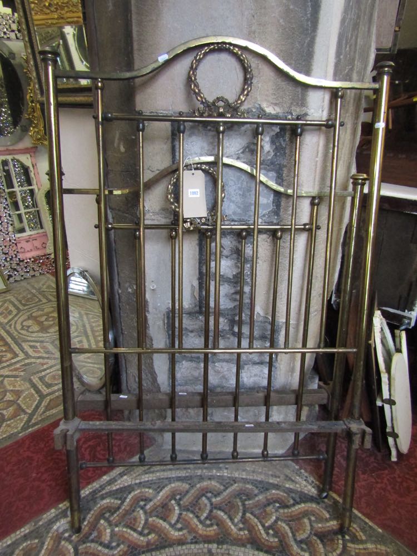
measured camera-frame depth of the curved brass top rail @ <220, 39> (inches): 58.5
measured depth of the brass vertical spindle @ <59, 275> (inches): 61.3
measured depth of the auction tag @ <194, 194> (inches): 64.6
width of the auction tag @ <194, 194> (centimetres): 6.6
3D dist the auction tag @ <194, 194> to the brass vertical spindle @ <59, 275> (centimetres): 46.3
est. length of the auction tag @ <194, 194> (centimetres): 14.3
